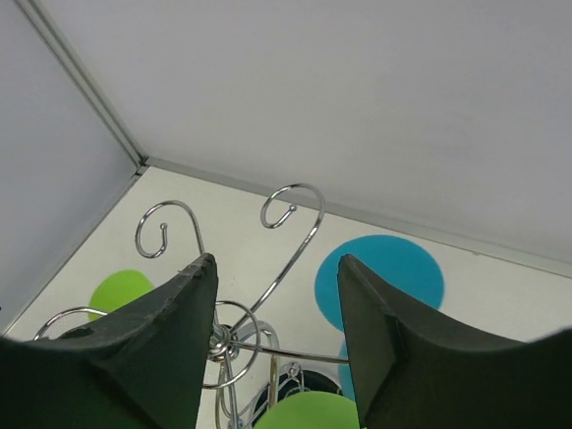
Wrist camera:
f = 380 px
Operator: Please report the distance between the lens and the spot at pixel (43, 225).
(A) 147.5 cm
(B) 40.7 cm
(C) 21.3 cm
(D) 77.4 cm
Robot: (D) 77.4 cm
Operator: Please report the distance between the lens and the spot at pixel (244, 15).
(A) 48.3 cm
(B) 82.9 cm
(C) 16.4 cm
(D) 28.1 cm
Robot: (A) 48.3 cm
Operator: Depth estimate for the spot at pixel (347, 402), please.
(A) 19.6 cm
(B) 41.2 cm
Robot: (A) 19.6 cm
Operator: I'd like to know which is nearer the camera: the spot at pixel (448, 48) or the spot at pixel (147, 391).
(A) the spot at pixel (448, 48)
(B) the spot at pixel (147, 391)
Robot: (B) the spot at pixel (147, 391)
